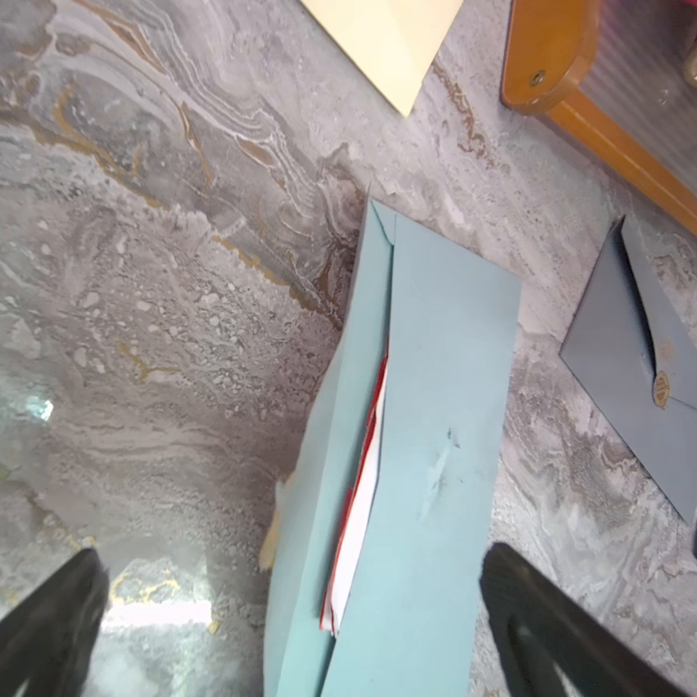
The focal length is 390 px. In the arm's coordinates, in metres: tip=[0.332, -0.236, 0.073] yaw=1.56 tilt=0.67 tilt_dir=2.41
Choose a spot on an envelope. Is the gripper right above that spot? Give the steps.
Envelope: pixel (433, 301)
Where the gripper would land: (226, 492)
Error right in the picture ≈ 0.098 m
Error up in the picture ≈ 0.070 m
Picture right, in the arm's axes = (cos(yaw), sin(yaw)) = (cos(1.56), sin(1.56)) = (0.011, 1.000)
Picture up, in the arm's axes = (-sin(yaw), cos(yaw)) = (-1.000, 0.011)
Move = error right · picture right + error up · picture up = 0.098 · (0.011, 1.000) + 0.070 · (-1.000, 0.011) = (-0.069, 0.099) m
New position = tip + move = (0.332, -0.236) + (-0.069, 0.099) = (0.263, -0.137) m
Length of the move = √((-0.069)² + 0.099²) = 0.121 m
Lined up (within 0.02 m)? 0.121 ≥ 0.02, so no
